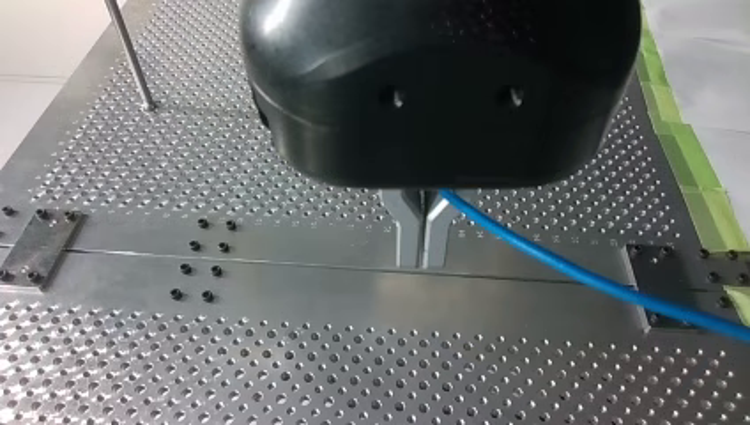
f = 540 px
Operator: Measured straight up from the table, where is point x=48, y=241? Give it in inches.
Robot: 0.0 inches.
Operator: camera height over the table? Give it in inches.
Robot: 17.3 inches.
